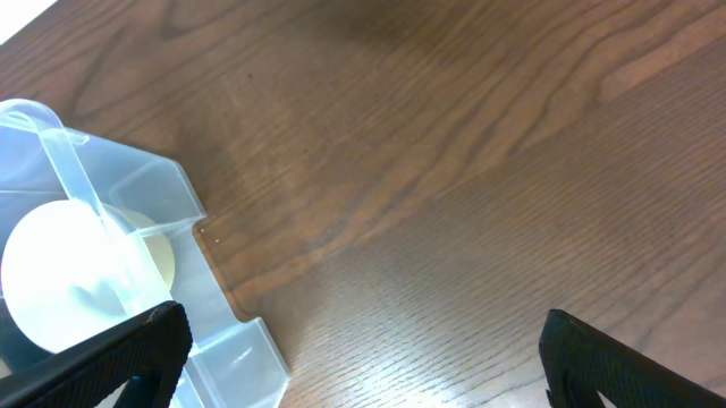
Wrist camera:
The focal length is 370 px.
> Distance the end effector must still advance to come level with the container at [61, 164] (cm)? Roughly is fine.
13 cm
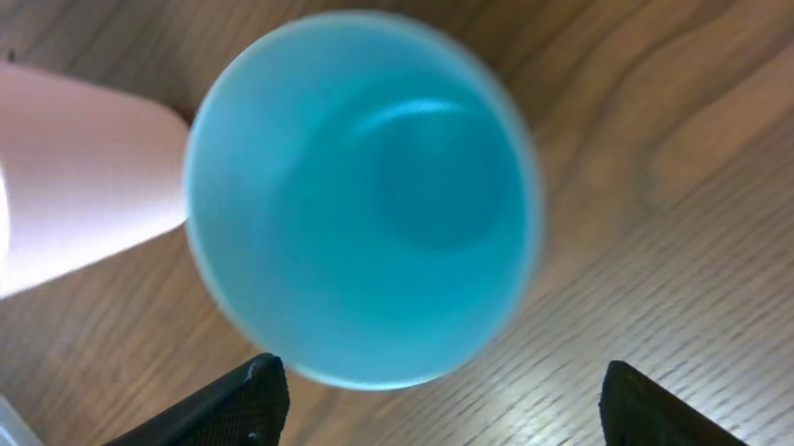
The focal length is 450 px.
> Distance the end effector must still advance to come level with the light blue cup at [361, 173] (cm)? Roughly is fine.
8 cm
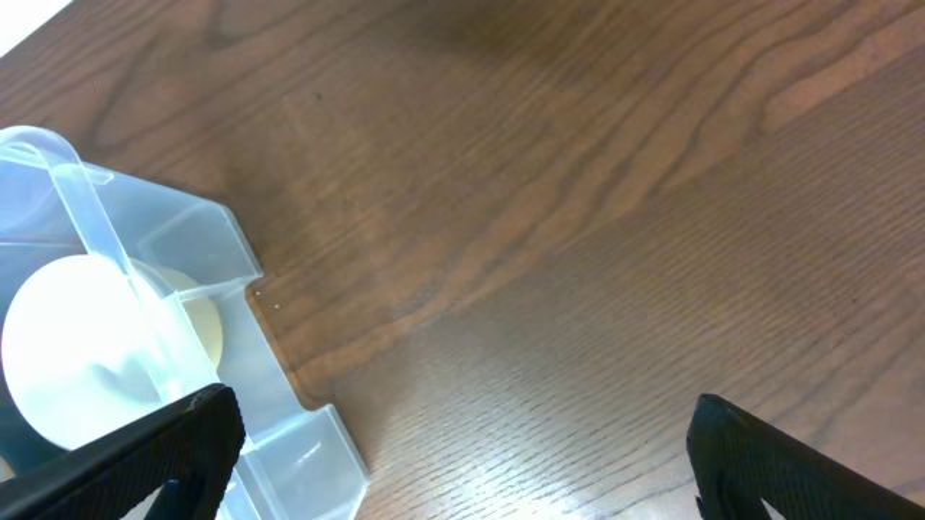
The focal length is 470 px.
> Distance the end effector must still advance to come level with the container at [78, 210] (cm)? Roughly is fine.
13 cm
